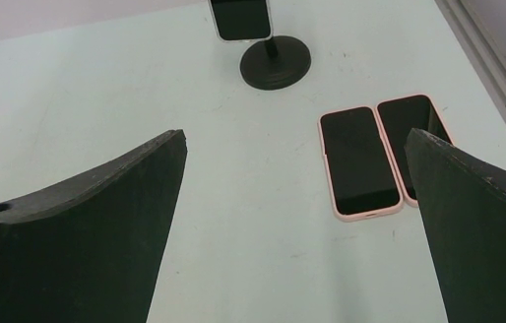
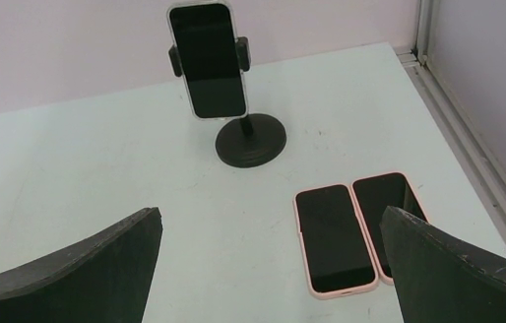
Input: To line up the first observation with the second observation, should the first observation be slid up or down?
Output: down
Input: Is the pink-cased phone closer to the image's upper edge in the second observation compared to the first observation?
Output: no
